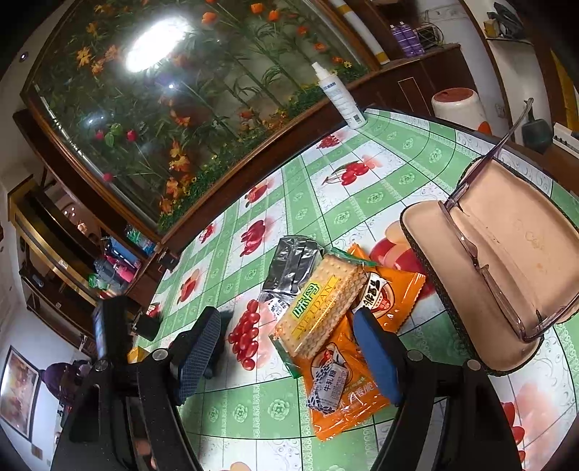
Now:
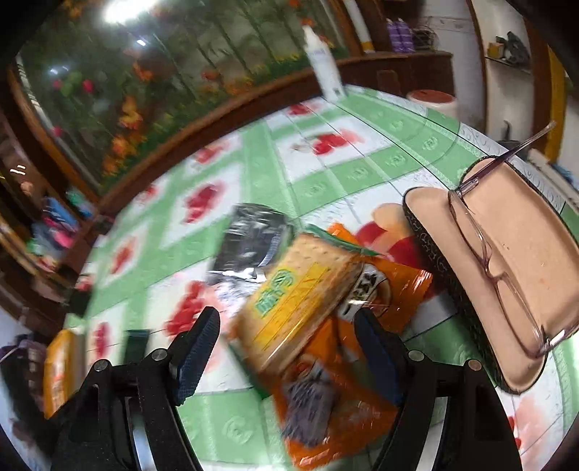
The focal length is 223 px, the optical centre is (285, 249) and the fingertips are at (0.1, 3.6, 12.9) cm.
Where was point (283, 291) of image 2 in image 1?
[311, 298]
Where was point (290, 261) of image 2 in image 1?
[317, 277]
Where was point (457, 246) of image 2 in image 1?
[450, 249]
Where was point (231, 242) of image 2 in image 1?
[277, 267]
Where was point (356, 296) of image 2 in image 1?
[368, 298]
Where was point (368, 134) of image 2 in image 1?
[385, 157]
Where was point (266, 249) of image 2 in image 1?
[304, 270]
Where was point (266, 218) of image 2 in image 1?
[303, 246]
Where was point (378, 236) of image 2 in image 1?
[389, 250]
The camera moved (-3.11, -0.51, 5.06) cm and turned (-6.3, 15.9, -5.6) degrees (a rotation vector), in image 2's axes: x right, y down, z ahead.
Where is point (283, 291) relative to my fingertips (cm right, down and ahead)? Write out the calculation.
In image 1: (311, 298)
Lens distortion: small
Without the rotation = (311, 298) rotated by (6.3, -15.9, 5.6) degrees = (245, 272)
Disparity in x = 245 - 283 = -38 px
Pixels from centre = 245 - 285 = -40 px
Depth = (focal length * move right - pixels from centre * move ahead) / disparity = (223 * (-3.11) - (-40) * 5.06) / (-38) = (-693.53 - (-202.4)) / (-38) = -491.13 / (-38) = 12.9 cm
Right of the camera = (x - centre x) * depth / focal length = (283 - 285) * 12.9 / 223 = -0.1 cm
Down from the camera = (y - centre y) * depth / focal length = (291 - 249) * 12.9 / 223 = 2.4 cm
Offset = (right, down, depth) - fingertips = (-0.1, 2.4, 12.9) - (0.1, 3.6, 12.9) = (-0.2, -1.2, 0.0) cm
Would the fingertips close on that exact spot? maybe
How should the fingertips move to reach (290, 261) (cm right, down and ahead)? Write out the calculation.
In image 1: (317, 277)
Lens distortion: small
Without the rotation = (317, 277) rotated by (6.3, -15.9, 5.6) degrees = (253, 252)
Disparity in x = 253 - 290 = -37 px
Pixels from centre = 253 - 285 = -32 px
Depth = (focal length * move right - pixels from centre * move ahead) / disparity = (223 * (-3.11) - (-32) * 5.06) / (-37) = (-693.53 - (-161.92)) / (-37) = -531.61 / (-37) = 14.4 cm
Right of the camera = (x - centre x) * depth / focal length = (290 - 285) * 14.4 / 223 = 0.3 cm
Down from the camera = (y - centre y) * depth / focal length = (261 - 249) * 14.4 / 223 = 0.8 cm
Offset = (right, down, depth) - fingertips = (0.3, 0.8, 14.4) - (0.1, 3.6, 12.9) = (0.2, -2.8, 1.5) cm
Would the fingertips close on that exact spot? no
